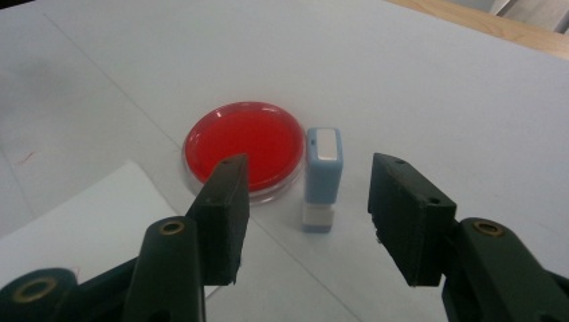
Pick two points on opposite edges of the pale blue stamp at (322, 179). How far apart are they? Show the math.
Real size ≈ 1.5 cm
Endpoints: (307, 179), (340, 181)
Apparent size = sqrt((340 - 307)^2 + (181 - 179)^2) = 33 px
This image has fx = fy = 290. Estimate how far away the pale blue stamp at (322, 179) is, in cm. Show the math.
Depth = focal length * real size / apparent size = 290 * 1.5 / 33 = 13.2 cm
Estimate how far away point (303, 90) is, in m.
0.242
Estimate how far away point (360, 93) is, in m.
0.237
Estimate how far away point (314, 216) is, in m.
0.154
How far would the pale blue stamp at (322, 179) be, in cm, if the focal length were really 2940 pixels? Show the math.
Depth = focal length * real size / apparent size = 2940 * 1.5 / 33 = 133.6 cm
